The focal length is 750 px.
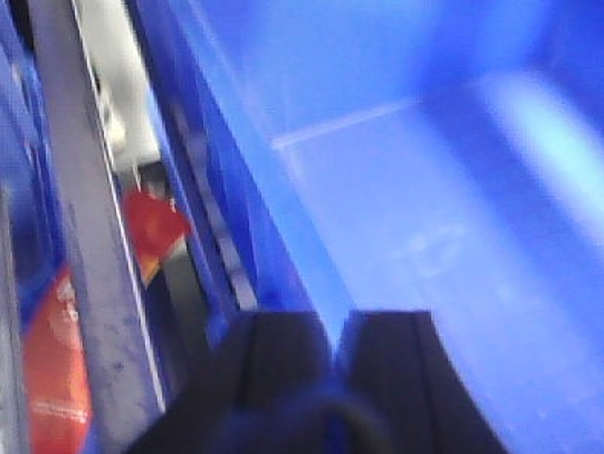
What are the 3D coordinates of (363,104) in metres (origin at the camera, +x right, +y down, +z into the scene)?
(0.046, -0.091, 0.556)

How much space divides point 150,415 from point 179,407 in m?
0.320

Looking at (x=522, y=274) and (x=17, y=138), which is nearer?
(x=522, y=274)

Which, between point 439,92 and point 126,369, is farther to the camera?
point 439,92

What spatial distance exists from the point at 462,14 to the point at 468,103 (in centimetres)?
6.6

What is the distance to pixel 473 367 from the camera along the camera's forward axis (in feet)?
1.473

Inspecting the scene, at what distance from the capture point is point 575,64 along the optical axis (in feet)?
1.853

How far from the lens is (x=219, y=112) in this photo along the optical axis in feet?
1.215

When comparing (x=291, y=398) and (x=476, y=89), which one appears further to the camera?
(x=476, y=89)

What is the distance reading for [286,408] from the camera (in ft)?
0.307

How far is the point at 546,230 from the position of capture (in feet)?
1.565

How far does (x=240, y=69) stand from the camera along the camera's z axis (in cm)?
51.2

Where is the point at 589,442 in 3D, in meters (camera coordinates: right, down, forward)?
(0.148, 0.110, 0.401)

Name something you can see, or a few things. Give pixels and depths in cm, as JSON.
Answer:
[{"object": "blue bin", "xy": [534, 164], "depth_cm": 50.9}]

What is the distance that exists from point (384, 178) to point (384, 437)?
0.434m

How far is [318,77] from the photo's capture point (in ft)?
1.762

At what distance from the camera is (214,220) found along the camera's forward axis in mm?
533

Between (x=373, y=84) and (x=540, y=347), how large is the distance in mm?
224
